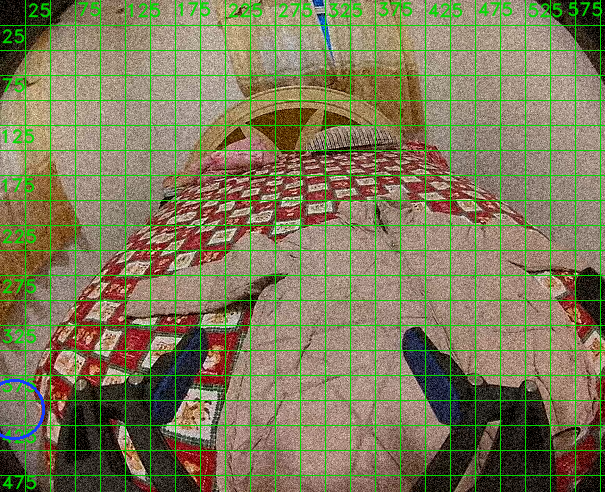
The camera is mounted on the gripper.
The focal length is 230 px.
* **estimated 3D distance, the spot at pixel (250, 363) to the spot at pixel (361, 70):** 1.9 m
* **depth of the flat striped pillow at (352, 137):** 1.3 m
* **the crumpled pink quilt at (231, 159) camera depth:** 1.3 m
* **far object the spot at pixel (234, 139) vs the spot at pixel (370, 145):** The spot at pixel (234, 139)
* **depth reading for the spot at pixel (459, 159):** 1.6 m
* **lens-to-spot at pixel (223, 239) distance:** 0.6 m
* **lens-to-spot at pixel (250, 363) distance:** 0.3 m
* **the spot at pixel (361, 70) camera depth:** 1.3 m
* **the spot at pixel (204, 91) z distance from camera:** 1.4 m
